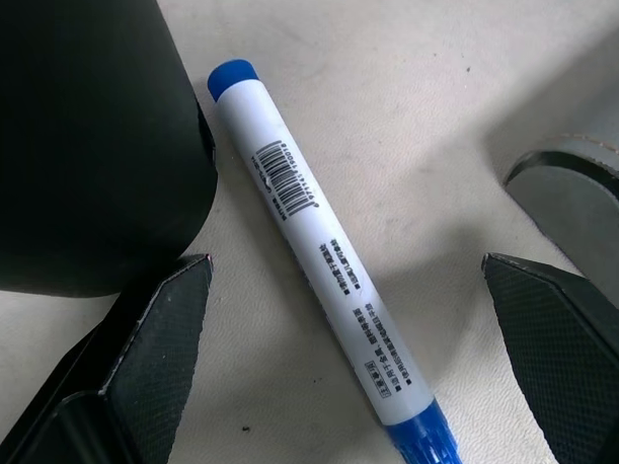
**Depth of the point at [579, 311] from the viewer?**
66 mm.

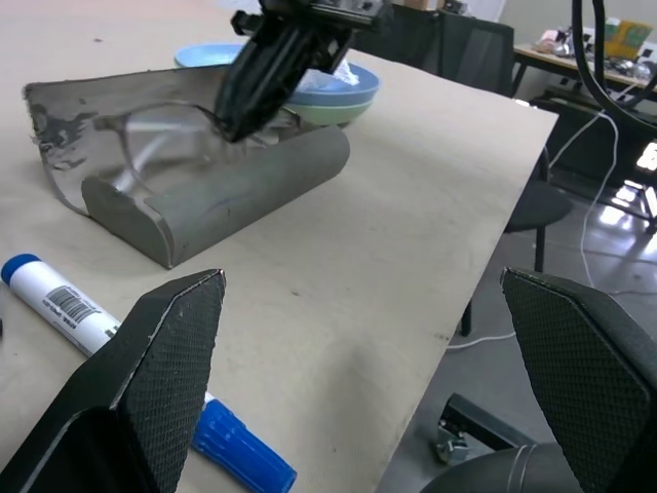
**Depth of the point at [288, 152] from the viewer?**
220 mm.

